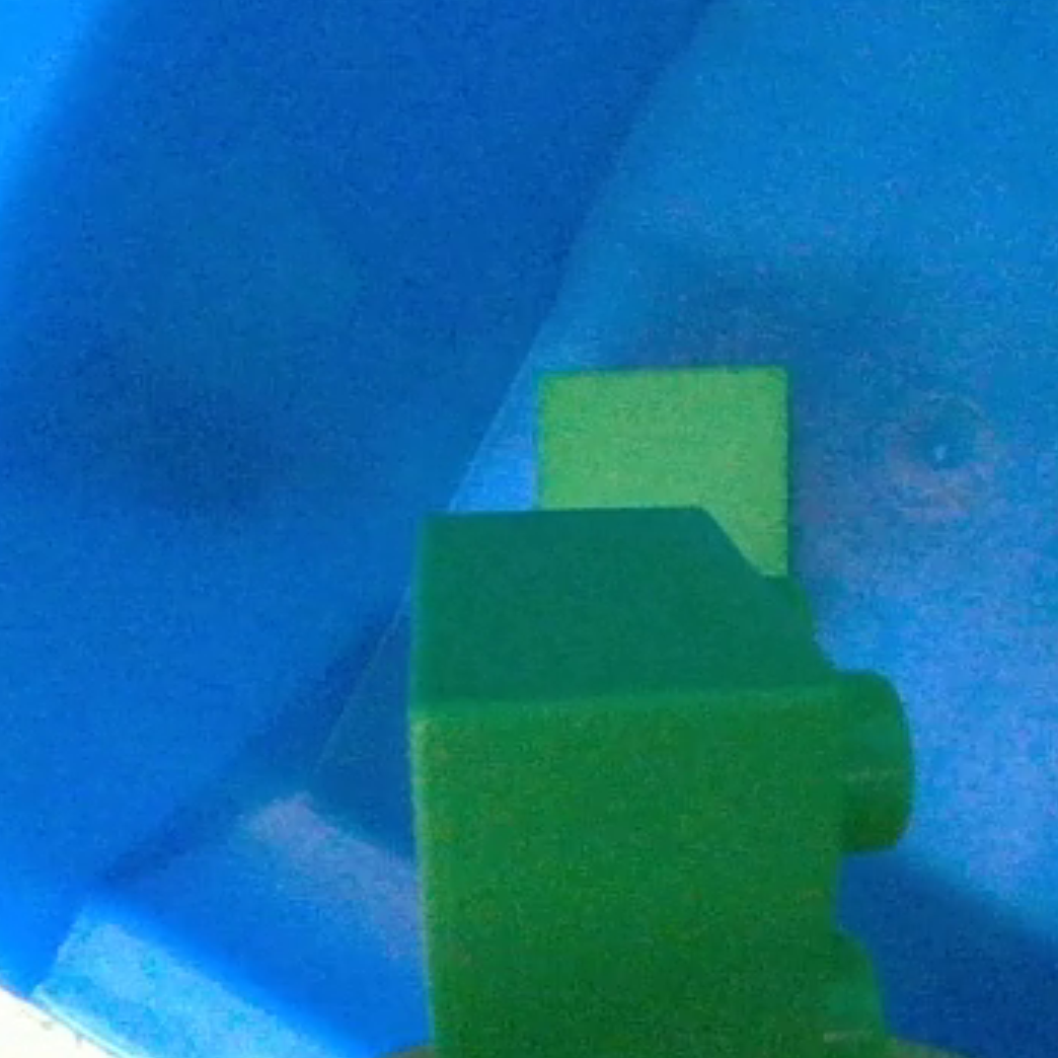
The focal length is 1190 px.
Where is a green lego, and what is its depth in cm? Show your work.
Pixel: (652, 770)
Edge pixels: (427, 934), (837, 934)
Size in pixels = 837 − 427 = 410 px
True size ≈ 1.9 cm
Depth = focal length × true size ÷ size in pixels = 1190 × 1.9 ÷ 410 = 5.5 cm
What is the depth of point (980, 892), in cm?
17.5
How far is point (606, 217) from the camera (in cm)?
18.1
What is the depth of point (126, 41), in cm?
8.0
